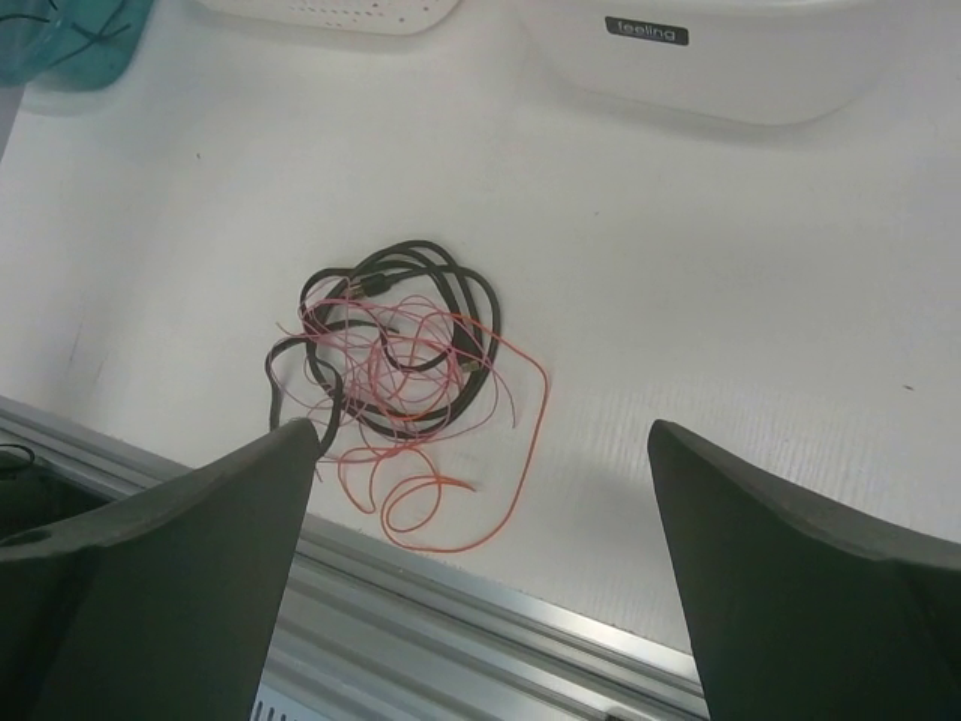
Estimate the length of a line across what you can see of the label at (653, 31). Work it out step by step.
True span ≈ 4.4 cm
Edges: (607, 25), (688, 37)
Span in pixels = sqrt((688 - 607)^2 + (37 - 25)^2) = 82 px
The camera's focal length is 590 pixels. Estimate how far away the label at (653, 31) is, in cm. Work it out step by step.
Distance = focal length * true span / span in pixels = 590 * 4.4 / 82 = 31.7 cm
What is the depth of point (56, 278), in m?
0.586
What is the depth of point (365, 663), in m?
0.408
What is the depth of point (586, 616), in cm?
36.6
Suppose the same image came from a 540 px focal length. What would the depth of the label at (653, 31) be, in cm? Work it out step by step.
Distance = focal length * true span / span in pixels = 540 * 4.4 / 82 = 29.0 cm
